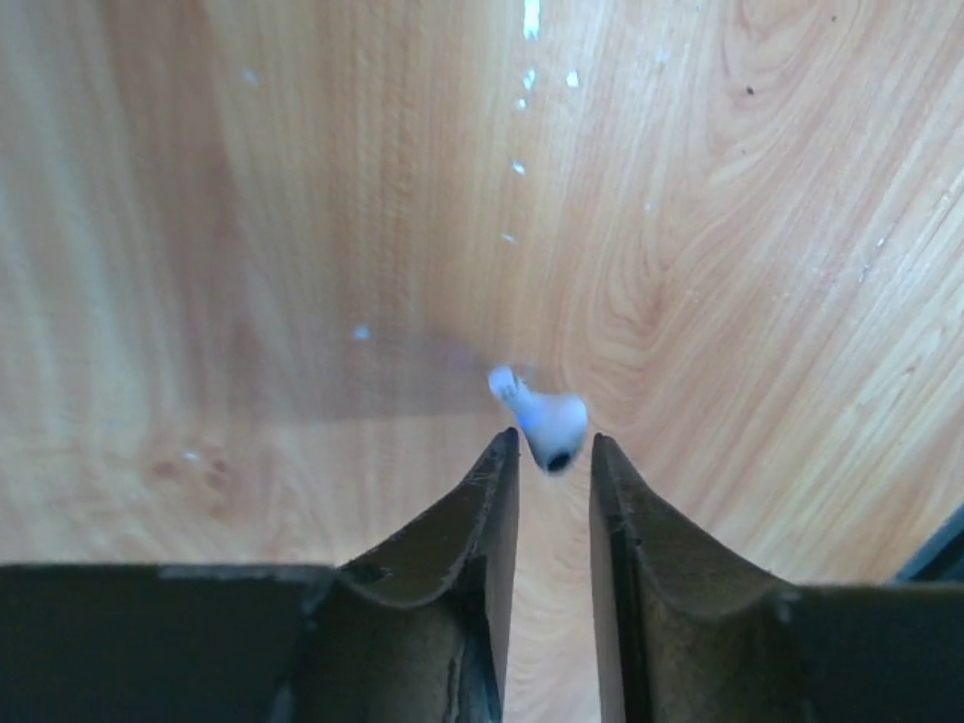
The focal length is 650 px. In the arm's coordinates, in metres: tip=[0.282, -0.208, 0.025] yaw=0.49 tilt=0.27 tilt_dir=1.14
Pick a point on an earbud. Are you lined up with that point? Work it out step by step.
Earbud: at (552, 414)
Where the gripper would land: (541, 396)
Offset right in the image ≈ 0.001 m
Offset up in the image ≈ 0.005 m, ignoring height (the point only appears below the landing spot because of the viewpoint)
Image right, in the arm's axes = (cos(yaw), sin(yaw)) = (cos(0.49), sin(0.49)) = (0.882, 0.471)
Image up, in the arm's axes = (-sin(yaw), cos(yaw)) = (-0.471, 0.882)
Move = offset right × image right + offset up × image up = 0.001 × (0.882, 0.471) + 0.005 × (-0.471, 0.882) = (-0.001, 0.005) m
Goal = tip + move = (0.282, -0.208) + (-0.001, 0.005) = (0.281, -0.203) m
Length of the move = √((-0.001)² + 0.005²) = 0.005 m
Lined up (within 0.02 m)? 0.005 < 0.02, so yes
